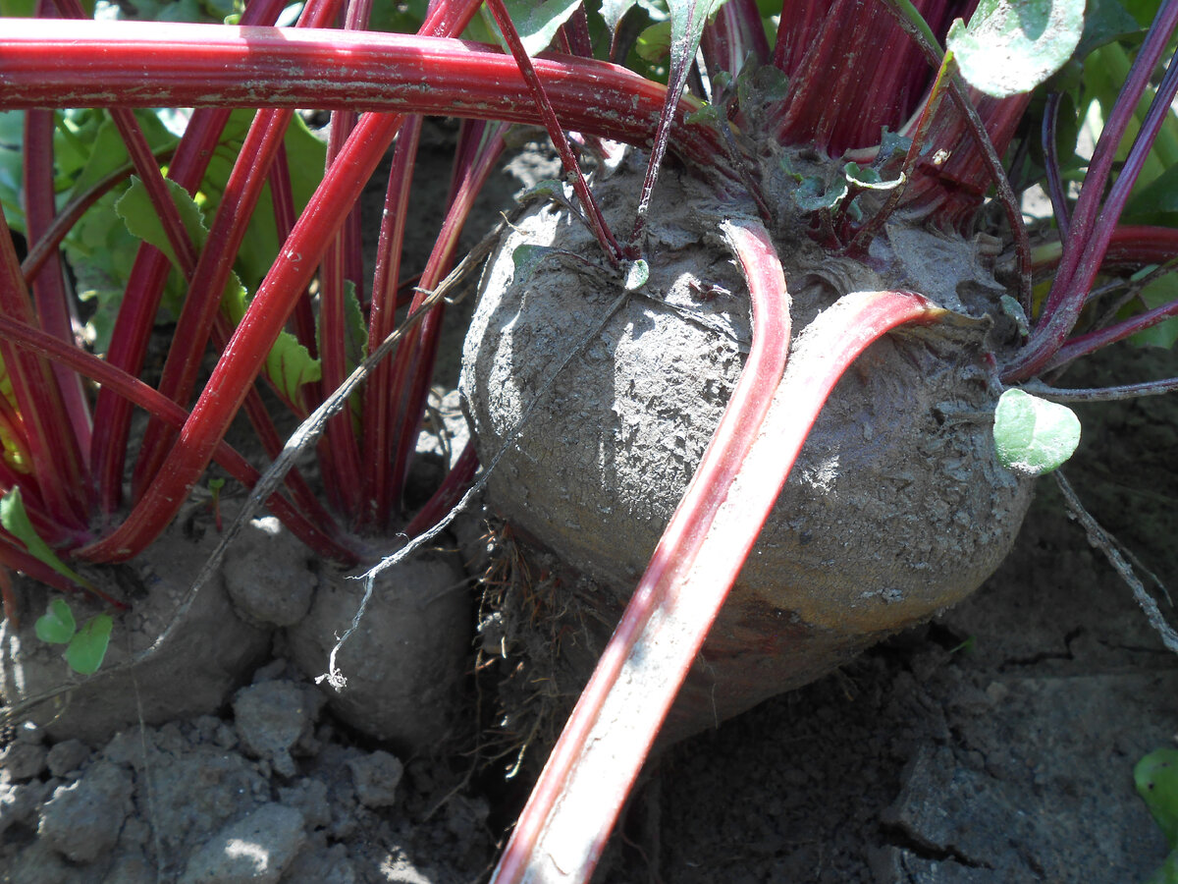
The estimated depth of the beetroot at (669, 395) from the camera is 8.6 inches.
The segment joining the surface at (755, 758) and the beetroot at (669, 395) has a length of 4.7 inches.
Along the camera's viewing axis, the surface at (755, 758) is 11.5 inches out.
